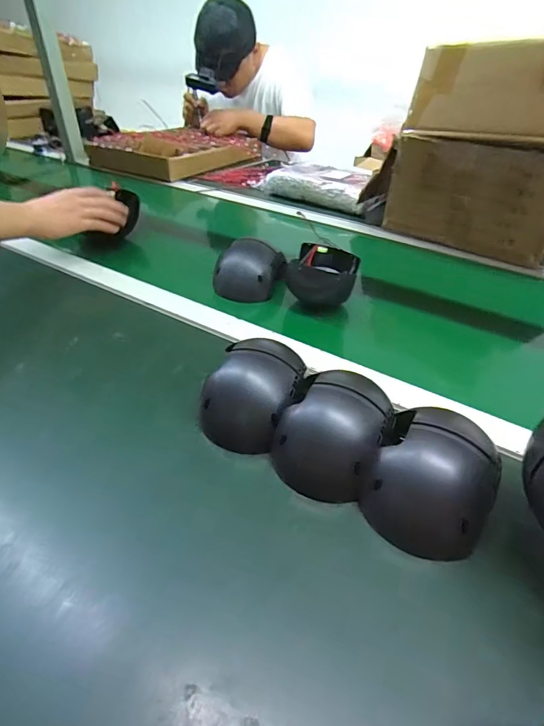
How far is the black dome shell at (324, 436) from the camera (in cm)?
36.4
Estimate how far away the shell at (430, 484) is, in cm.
33.4
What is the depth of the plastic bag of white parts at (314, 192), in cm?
97.6
